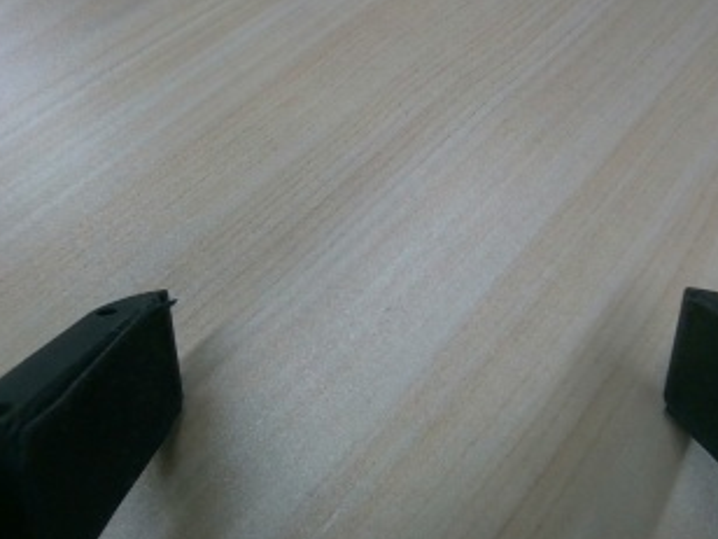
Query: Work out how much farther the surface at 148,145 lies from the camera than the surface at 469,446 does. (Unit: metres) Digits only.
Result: 0.034
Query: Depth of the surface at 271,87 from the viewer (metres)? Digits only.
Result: 0.136
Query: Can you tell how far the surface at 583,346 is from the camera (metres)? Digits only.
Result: 0.102
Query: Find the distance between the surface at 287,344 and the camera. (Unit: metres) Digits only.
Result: 0.105
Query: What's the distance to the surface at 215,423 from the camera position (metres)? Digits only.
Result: 0.098
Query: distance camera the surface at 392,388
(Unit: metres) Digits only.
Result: 0.100
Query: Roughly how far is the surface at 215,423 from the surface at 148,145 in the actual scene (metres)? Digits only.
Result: 0.072
